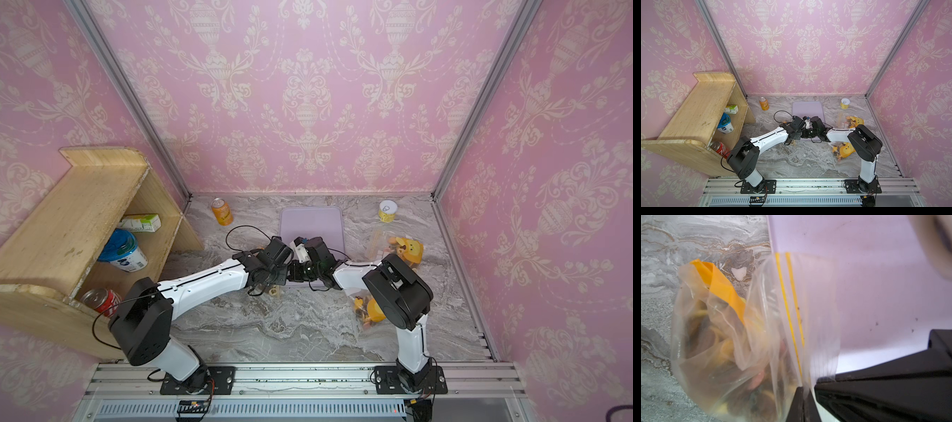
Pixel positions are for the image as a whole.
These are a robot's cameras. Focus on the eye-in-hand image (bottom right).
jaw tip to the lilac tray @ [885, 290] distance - 15.3 cm
